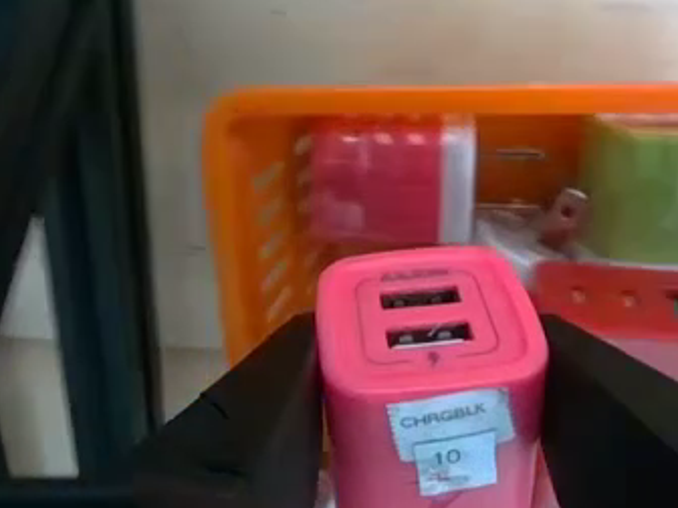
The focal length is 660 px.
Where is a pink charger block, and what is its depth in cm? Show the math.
Pixel: (432, 345)
Opposite edges: (327, 412), (541, 389)
Span in pixels = √((541 − 327)² + (412 − 389)²) = 215 px
Real span ≈ 2.8 cm
Depth = focal length × real span / span in pixels = 660 × 2.8 / 215 = 8.6 cm
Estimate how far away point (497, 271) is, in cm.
10.0
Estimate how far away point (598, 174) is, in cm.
12.8
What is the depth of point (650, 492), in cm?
6.7
